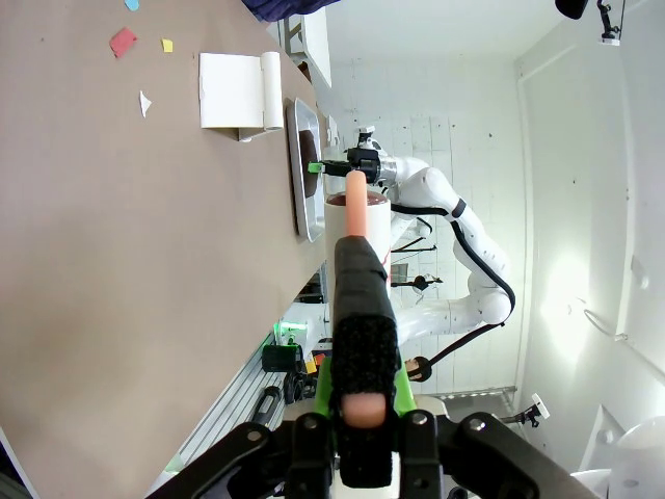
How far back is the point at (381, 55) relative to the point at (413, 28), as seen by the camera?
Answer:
Roughly 2.2 feet farther from the camera.
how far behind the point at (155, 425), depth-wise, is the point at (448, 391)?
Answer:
Depth difference is 12.6 feet.
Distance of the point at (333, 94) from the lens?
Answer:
That's 12.3 feet.
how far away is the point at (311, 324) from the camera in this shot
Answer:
That's 3.7 feet.
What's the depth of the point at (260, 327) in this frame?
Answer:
2.0 feet, roughly.
